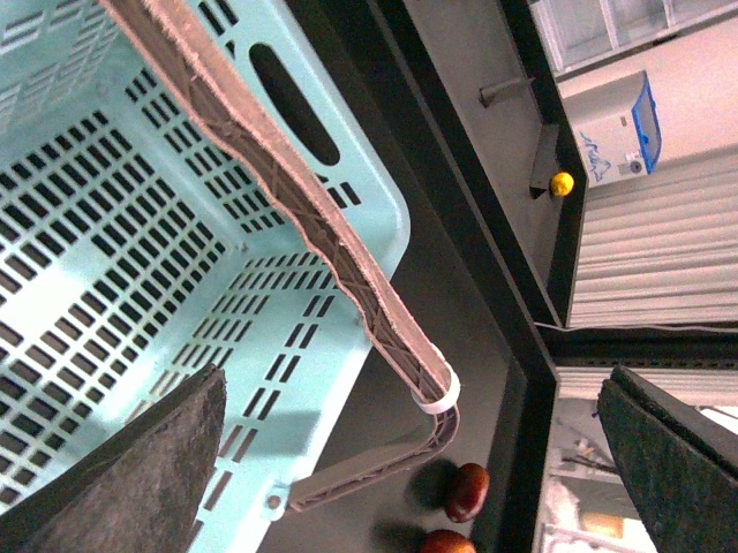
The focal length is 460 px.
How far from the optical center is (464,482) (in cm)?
77.5

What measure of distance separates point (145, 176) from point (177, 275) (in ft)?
0.311

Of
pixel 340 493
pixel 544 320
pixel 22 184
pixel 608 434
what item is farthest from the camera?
pixel 544 320

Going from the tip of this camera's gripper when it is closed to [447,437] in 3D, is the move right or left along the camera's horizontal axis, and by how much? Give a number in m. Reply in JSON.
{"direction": "right", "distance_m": 0.032}

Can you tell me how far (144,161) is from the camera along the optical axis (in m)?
0.422

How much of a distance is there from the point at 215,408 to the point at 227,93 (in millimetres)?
92

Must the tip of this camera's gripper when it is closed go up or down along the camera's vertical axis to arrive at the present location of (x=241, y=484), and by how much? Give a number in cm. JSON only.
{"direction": "down", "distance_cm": 10.0}

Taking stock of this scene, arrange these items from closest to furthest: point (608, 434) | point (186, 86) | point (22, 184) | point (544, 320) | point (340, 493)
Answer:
1. point (608, 434)
2. point (186, 86)
3. point (340, 493)
4. point (22, 184)
5. point (544, 320)

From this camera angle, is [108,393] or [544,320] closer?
[108,393]

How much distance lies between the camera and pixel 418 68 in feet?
2.624

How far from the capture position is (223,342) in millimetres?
395

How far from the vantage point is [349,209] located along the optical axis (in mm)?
426

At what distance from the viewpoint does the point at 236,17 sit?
0.338 m

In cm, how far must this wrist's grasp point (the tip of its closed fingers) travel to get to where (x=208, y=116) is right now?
9.8

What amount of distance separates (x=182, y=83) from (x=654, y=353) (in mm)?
1089

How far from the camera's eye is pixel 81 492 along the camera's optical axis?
6.3 centimetres

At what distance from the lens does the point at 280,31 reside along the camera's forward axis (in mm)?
336

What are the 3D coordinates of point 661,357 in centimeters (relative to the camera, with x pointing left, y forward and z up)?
(-61.9, 96.3, -16.0)

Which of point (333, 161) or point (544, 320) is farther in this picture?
point (544, 320)

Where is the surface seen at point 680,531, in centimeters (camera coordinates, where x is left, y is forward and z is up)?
(-5.4, 7.8, -4.3)

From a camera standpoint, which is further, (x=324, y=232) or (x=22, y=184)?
(x=22, y=184)

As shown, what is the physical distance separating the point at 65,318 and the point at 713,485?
40.9 centimetres

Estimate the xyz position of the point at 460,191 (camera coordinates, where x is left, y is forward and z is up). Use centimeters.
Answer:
(-16.1, 79.9, 15.7)

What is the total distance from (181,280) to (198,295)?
22 mm

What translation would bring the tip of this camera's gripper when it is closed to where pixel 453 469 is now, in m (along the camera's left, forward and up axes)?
(-0.140, 0.697, -0.305)

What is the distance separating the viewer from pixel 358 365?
12.68 inches
